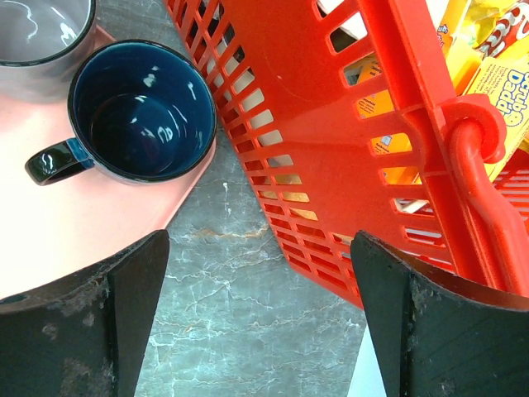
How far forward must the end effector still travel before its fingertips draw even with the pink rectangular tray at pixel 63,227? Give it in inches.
Approximately 2.5 inches.
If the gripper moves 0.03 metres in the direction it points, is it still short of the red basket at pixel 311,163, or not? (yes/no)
yes
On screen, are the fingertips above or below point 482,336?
The fingertips appear above point 482,336 in the 2D image.
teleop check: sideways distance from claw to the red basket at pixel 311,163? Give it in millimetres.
Just about 33 millimetres right.
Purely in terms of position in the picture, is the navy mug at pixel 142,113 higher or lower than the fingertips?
The navy mug at pixel 142,113 is higher in the picture.
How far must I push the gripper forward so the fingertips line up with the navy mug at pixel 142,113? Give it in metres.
About 0.150 metres, forward only.
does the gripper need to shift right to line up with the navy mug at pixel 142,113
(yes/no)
no
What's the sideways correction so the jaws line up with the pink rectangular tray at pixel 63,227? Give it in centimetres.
Close to 15.3 centimetres left.
